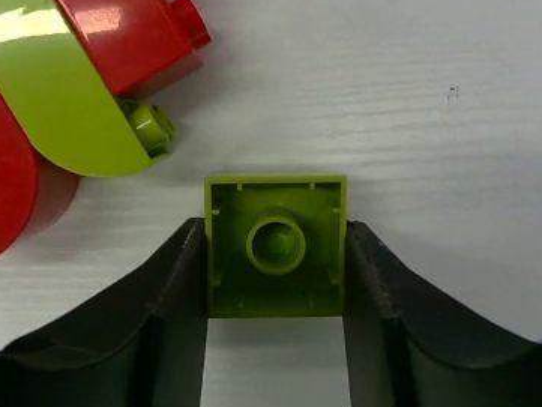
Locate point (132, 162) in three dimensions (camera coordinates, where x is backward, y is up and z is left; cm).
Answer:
(-12.3, 0.9, 2.9)

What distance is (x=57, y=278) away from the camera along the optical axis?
0.512 feet

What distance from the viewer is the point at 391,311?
89mm

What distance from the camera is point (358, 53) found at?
15.2 cm

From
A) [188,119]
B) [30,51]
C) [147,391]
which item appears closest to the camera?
[147,391]

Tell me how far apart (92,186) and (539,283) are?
123mm

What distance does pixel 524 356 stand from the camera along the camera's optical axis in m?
0.041

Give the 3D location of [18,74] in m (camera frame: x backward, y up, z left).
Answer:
(-0.118, 0.026, 0.051)

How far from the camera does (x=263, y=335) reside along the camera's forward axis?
0.528ft

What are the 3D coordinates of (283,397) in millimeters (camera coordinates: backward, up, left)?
(-163, -52, -3)

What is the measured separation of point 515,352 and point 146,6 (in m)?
0.093

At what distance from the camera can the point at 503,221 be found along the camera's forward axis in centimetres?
16.0

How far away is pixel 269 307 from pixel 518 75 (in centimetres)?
9.0

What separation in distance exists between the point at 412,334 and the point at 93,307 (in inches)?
1.87

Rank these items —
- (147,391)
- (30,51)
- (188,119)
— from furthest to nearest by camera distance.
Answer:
(188,119) → (30,51) → (147,391)

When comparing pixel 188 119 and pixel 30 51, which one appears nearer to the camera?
pixel 30 51

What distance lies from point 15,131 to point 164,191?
4.4 centimetres

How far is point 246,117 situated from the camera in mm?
153

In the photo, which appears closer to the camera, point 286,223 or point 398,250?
point 286,223

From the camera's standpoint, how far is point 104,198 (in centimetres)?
15.4

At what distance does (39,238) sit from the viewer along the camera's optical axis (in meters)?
0.154

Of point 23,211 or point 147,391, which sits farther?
point 23,211

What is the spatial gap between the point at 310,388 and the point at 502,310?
56mm
